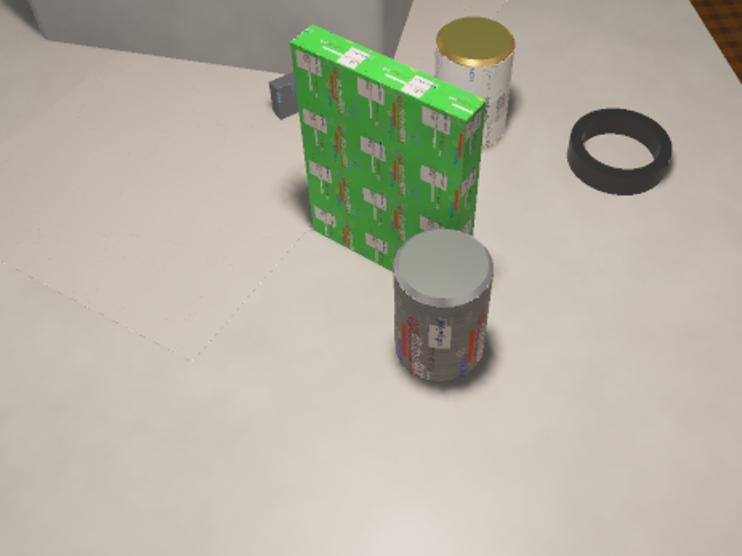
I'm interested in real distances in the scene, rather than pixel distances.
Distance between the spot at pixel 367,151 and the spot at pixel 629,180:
11.0 inches
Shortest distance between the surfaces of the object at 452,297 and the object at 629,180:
8.0 inches
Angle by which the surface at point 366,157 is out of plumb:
0°
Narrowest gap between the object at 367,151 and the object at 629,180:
6.8 inches
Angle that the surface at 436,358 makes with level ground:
90°
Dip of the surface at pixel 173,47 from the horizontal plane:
90°
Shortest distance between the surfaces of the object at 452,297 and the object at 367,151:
0.3 inches
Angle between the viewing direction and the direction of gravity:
38°
